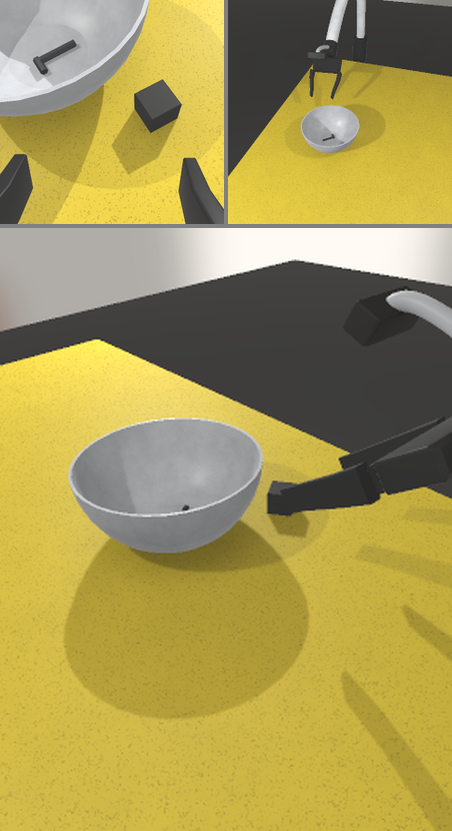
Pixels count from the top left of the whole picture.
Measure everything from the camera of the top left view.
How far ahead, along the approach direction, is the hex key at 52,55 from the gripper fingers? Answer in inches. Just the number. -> 6.0
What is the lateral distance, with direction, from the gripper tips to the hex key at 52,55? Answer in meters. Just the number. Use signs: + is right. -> -0.063
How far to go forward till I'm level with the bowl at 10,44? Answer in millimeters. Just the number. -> 171
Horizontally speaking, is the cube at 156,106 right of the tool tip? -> Yes
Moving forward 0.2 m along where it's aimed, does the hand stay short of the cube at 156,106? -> No
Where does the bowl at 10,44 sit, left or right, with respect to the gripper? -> left
